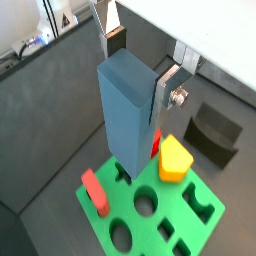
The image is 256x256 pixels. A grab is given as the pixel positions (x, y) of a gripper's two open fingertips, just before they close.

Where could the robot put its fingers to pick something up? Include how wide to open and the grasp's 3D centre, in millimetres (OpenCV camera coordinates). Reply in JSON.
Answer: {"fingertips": [[87, 204], [106, 186]], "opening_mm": 47, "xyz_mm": [-58, 102, 322]}

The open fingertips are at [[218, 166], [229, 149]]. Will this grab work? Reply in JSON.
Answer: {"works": false, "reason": "off_balance"}

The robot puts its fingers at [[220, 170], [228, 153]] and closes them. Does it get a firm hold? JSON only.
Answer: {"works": false, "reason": "off_balance"}

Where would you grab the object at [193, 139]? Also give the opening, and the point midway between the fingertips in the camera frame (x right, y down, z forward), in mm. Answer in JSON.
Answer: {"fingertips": [[218, 141], [228, 169]], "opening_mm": 60, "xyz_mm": [246, 47, 388]}

